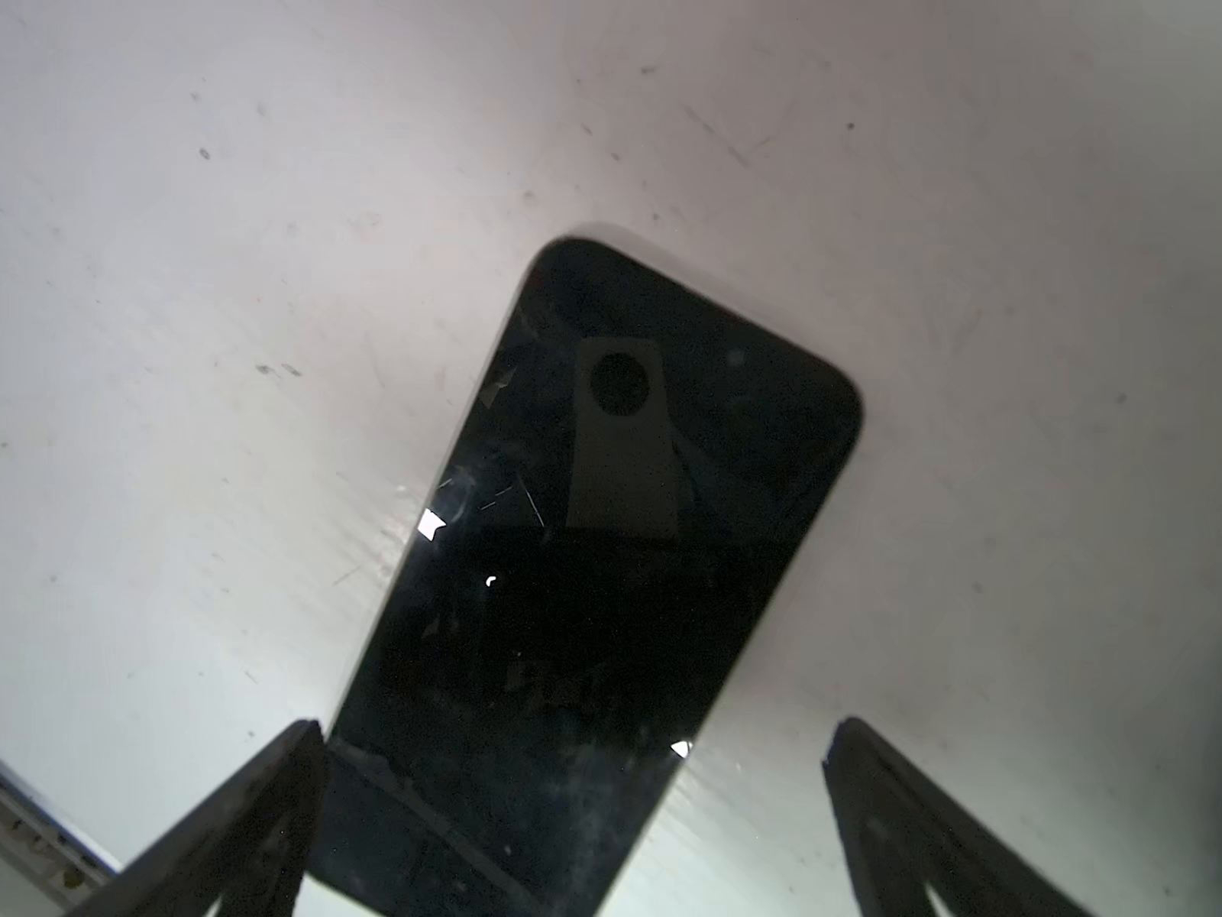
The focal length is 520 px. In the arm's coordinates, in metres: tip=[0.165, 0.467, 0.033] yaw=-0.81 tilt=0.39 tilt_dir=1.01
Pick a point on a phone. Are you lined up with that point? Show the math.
Phone: pixel (602, 556)
Spot straight below the gripper: (581, 690)
Error right in the picture: about 0.005 m
Error up in the picture: about 0.028 m
Picture right, in the arm's axes = (cos(yaw), sin(yaw)) = (cos(-0.81), sin(-0.81)) = (0.689, -0.724)
Picture up, in the arm's axes = (-sin(yaw), cos(yaw)) = (0.724, 0.689)
Move = error right * picture right + error up * picture up = 0.005 * (0.689, -0.724) + 0.028 * (0.724, 0.689) = (0.024, 0.016) m
Target = tip + move = (0.165, 0.467) + (0.024, 0.016) = (0.189, 0.483) m
Length of the move = sqrt(0.024^2 + 0.016^2) = 0.029 m
Lined up (within 0.02 m)? 0.029 >= 0.02, so no
